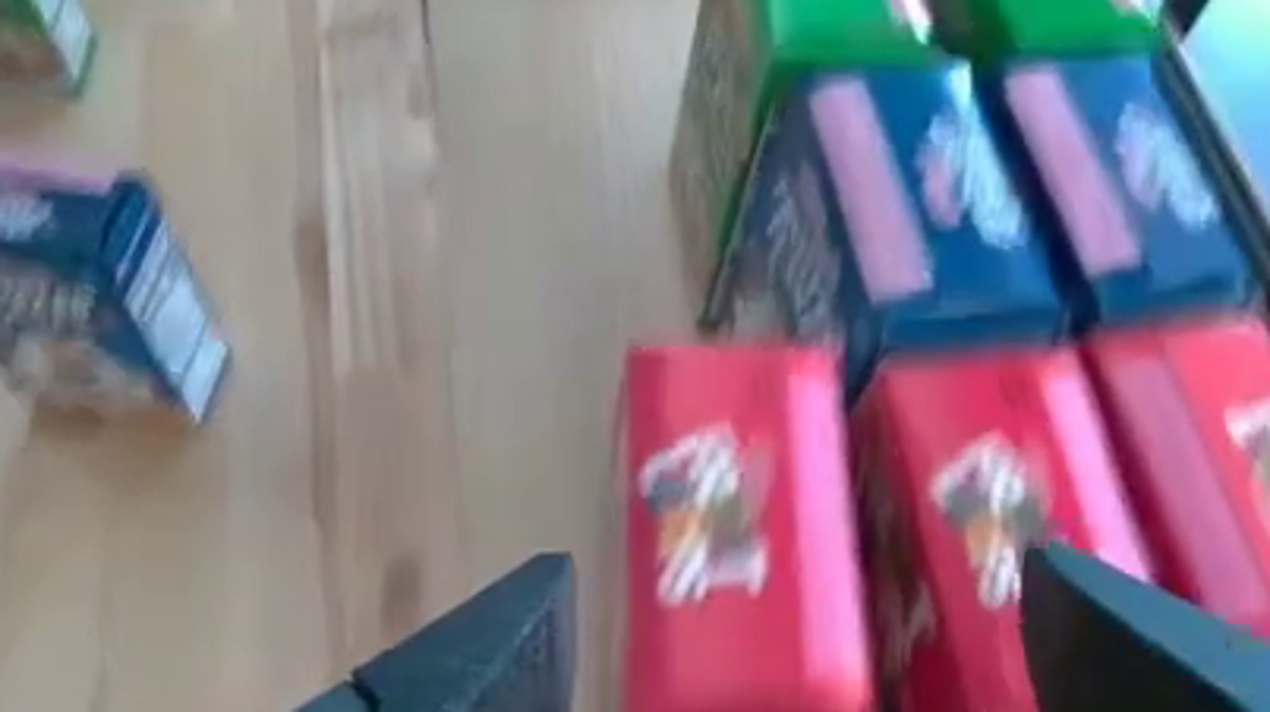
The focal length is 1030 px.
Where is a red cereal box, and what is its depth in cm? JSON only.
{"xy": [748, 707], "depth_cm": 16.1}
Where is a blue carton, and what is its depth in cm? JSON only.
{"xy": [1107, 162], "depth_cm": 22.9}
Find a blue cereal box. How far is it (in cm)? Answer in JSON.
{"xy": [36, 237], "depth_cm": 34.1}
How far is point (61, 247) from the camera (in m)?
0.34
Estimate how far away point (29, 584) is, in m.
0.41
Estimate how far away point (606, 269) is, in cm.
34.3
